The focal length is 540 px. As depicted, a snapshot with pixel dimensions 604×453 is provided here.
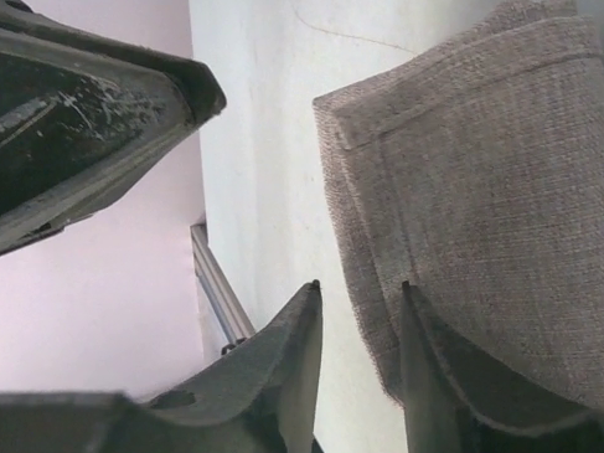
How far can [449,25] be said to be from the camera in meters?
0.183

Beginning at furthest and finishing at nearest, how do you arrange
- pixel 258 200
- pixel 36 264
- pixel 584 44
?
pixel 36 264, pixel 258 200, pixel 584 44

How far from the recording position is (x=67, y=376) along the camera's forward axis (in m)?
0.767

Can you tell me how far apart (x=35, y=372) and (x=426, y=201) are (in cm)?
74.2

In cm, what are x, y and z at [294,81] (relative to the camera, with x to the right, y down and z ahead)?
(-0.3, -8.6, 32.1)

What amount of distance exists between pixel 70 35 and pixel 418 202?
0.335ft

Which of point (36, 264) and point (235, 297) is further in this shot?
point (36, 264)

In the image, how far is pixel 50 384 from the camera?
2.499 ft

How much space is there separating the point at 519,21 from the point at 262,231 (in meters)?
0.330

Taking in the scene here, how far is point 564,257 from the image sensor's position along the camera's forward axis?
0.397 feet

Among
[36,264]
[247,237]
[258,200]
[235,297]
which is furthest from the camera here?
[36,264]

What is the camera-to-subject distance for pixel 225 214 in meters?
0.543

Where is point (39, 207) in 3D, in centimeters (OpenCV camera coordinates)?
(-6.7, -0.5, 14.7)

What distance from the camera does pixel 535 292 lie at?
0.126 m

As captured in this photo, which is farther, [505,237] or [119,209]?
[119,209]

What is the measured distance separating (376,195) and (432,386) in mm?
73

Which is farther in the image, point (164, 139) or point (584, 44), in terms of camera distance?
point (164, 139)

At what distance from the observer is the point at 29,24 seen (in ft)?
0.516

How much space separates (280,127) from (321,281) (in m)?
0.104

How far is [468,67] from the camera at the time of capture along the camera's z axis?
126 millimetres

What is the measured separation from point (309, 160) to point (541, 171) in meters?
0.209

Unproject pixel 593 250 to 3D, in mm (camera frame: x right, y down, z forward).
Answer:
(69, 6, 118)

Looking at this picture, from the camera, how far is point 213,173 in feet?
1.820
